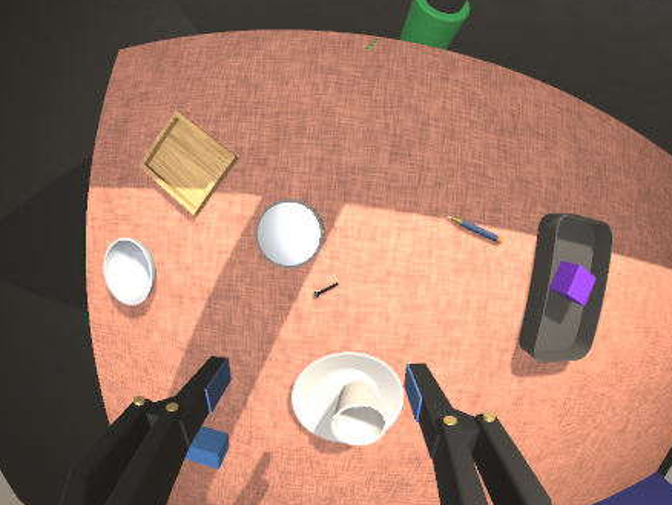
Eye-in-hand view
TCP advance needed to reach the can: 243 mm
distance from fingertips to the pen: 337 mm
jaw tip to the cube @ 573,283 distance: 415 mm
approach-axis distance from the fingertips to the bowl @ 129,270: 271 mm
